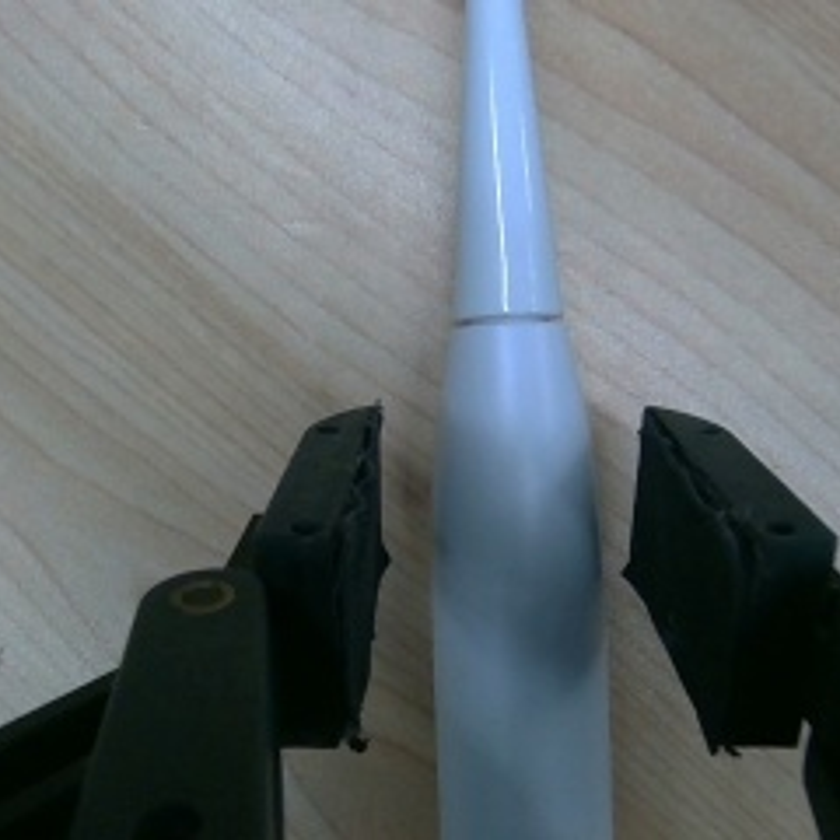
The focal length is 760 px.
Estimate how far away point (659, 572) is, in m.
0.088
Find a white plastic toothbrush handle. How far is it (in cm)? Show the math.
Position in the image: (512, 579)
Endpoints: (441, 423), (584, 418)
Size in the image = sqrt((584 - 441)^2 + (423 - 418)^2) = 143 px
Real size: about 1.7 cm
Depth = focal length * real size / size in the image = 760 * 1.7 / 143 = 9.0 cm
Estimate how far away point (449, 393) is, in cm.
9.0
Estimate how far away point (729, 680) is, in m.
0.073
